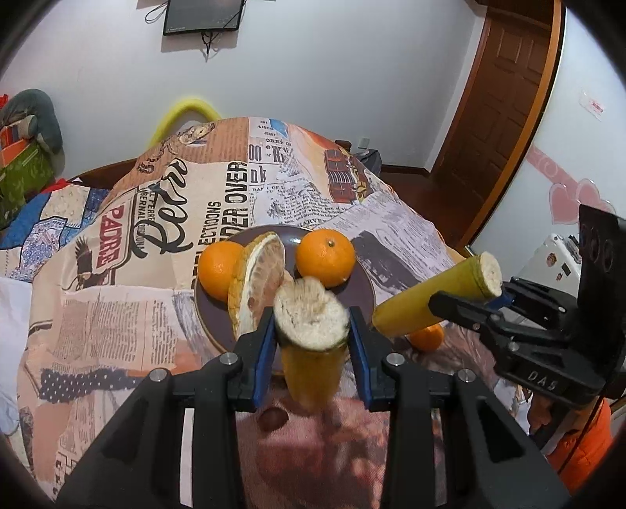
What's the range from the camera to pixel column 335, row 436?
~16 cm

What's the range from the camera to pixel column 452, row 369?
~22 cm

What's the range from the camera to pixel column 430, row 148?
~203 cm

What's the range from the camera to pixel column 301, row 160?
~53 cm

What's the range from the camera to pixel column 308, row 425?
~16 cm

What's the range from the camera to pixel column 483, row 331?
~11 cm

